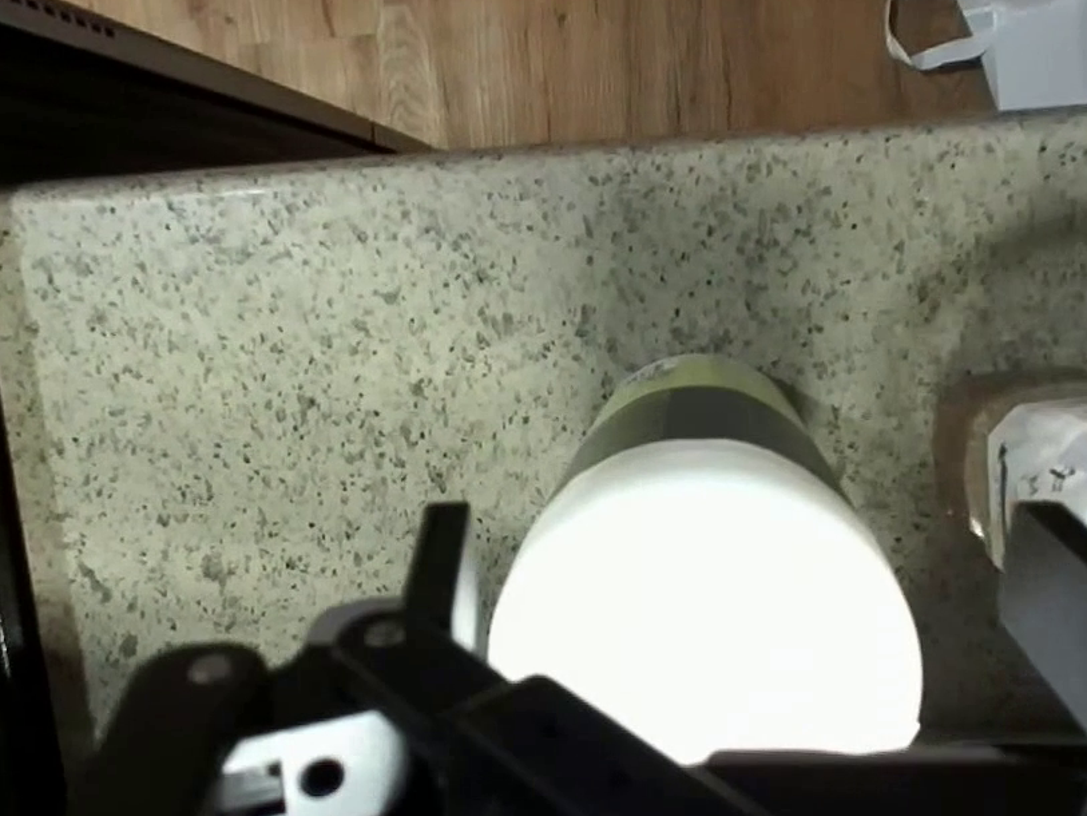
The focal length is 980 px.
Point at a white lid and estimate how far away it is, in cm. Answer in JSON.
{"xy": [701, 601], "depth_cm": 19.1}
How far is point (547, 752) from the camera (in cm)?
8.8
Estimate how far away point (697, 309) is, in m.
0.38
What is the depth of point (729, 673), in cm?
19.2
